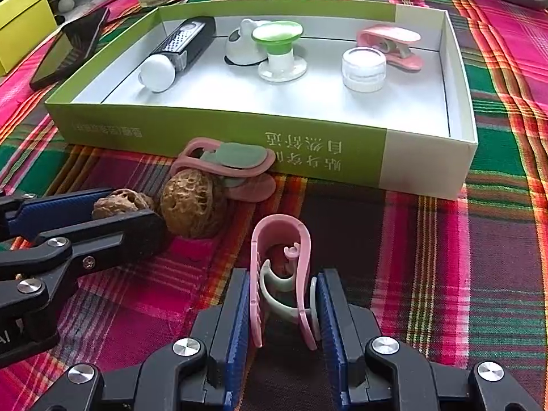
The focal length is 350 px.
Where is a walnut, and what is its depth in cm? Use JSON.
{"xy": [193, 202], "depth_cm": 13.3}
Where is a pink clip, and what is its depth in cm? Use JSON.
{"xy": [388, 38], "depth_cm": 20.1}
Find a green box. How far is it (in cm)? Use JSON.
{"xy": [411, 138], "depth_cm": 12.6}
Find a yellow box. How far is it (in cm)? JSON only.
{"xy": [0, 38], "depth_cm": 32.7}
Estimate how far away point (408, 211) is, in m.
0.146
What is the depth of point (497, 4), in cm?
30.6
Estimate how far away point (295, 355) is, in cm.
11.4
